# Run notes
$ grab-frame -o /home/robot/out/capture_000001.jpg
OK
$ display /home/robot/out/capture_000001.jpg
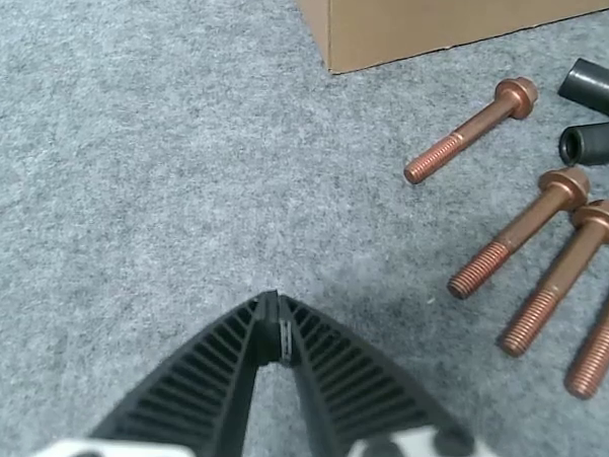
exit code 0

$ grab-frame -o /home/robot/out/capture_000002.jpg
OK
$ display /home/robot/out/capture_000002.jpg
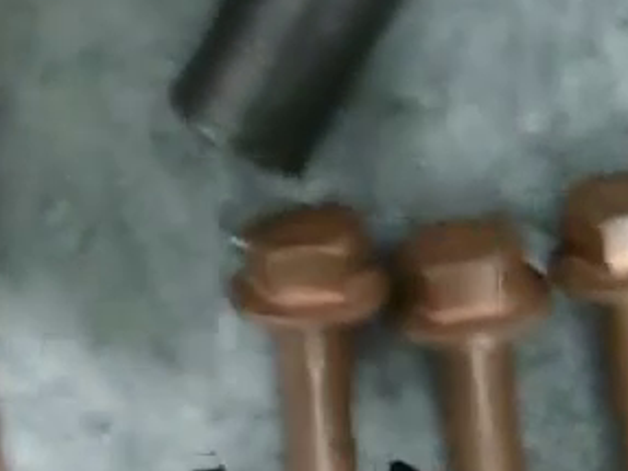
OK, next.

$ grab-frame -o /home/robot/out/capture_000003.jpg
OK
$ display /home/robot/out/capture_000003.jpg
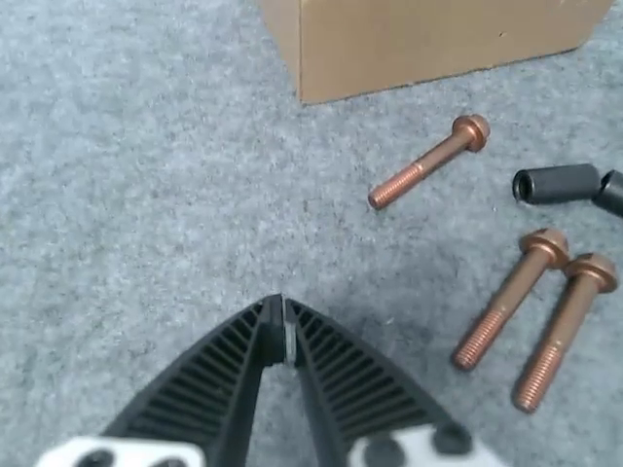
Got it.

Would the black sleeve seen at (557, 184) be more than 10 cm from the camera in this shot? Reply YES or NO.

YES

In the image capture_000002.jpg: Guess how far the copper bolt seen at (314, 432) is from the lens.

about 12.7 cm

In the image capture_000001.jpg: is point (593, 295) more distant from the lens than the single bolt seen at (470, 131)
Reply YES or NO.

NO

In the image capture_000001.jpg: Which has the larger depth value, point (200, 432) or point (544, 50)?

point (544, 50)

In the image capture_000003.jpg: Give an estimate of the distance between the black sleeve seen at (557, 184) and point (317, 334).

about 15.6 cm

